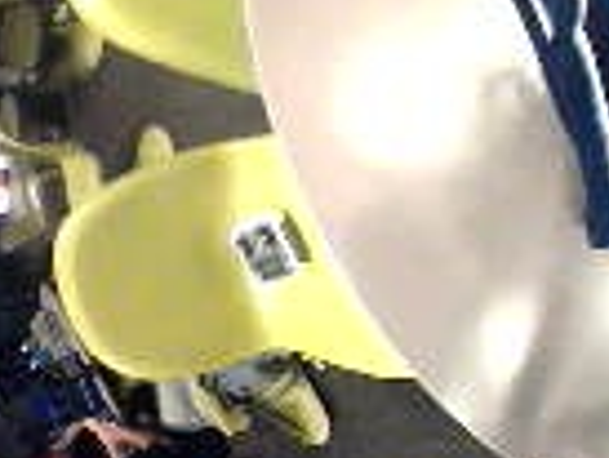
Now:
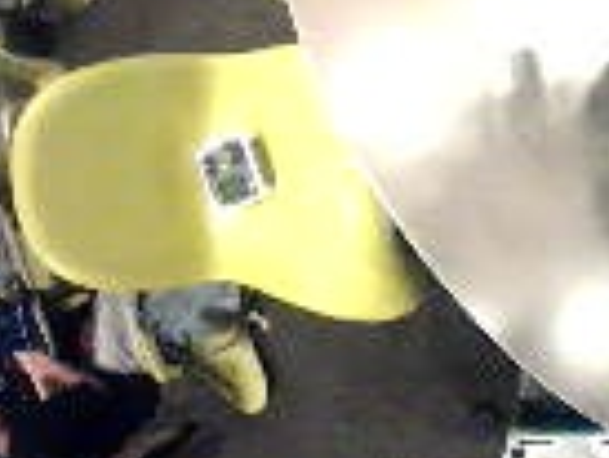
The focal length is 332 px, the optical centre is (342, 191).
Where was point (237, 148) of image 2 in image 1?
[269, 232]
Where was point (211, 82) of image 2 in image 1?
[233, 170]
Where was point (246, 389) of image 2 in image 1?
[310, 424]
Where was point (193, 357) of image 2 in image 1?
[255, 404]
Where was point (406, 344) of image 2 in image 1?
hidden
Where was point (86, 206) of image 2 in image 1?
[137, 309]
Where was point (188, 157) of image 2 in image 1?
[223, 244]
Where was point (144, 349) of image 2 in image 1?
[207, 404]
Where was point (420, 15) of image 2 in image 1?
[434, 221]
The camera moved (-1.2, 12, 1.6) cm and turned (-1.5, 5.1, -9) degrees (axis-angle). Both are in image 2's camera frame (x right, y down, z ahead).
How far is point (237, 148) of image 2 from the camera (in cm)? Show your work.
Match in image 1: (269, 232)
Lens distortion: small
Without the rotation = (269, 232) rotated by (1.5, -5.1, 9) degrees = (233, 210)
Parallax in y = 210 - 148 = 62 px
Pixels from centre = 210 - 191 = 19 px
Depth = (focal length * move down - pixels from centre * move ahead) / parallax = (332 * 12 - 19 * 1.6) / 62 = (3984 - 30.4) / 62 = 3953.6 / 62 = 63.8 cm
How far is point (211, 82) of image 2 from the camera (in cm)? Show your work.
Match in image 1: (233, 170)
Lens distortion: too large to triangulate
Depth by eye: about 65.0 cm
